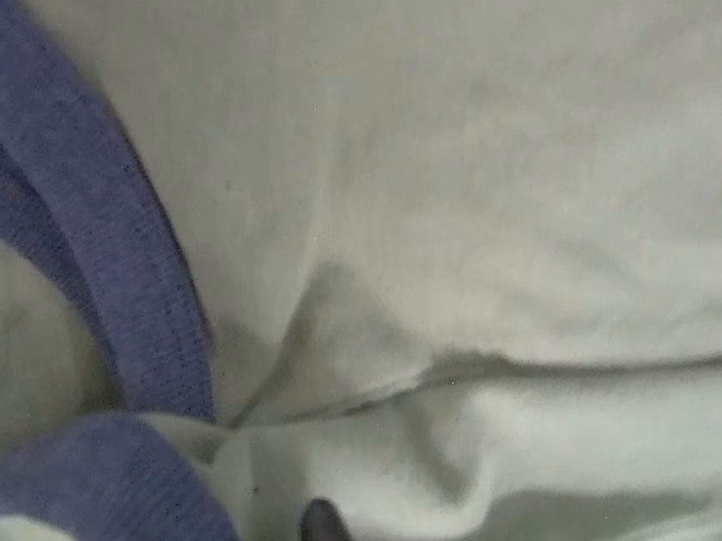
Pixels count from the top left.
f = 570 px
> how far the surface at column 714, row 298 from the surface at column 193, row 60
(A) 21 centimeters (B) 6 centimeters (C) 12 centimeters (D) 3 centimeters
(C) 12 centimeters
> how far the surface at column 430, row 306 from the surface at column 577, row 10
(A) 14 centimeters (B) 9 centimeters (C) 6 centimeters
(C) 6 centimeters
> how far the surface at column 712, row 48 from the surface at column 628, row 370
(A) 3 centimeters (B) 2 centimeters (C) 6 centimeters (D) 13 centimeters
(C) 6 centimeters
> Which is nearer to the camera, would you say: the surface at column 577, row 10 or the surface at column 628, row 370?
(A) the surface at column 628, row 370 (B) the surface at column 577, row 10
(B) the surface at column 577, row 10
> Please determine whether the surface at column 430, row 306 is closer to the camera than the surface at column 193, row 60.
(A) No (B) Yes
(A) No
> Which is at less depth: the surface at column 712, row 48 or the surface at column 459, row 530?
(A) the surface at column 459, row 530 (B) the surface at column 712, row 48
(B) the surface at column 712, row 48
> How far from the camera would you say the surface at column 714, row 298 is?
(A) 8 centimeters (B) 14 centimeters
(B) 14 centimeters
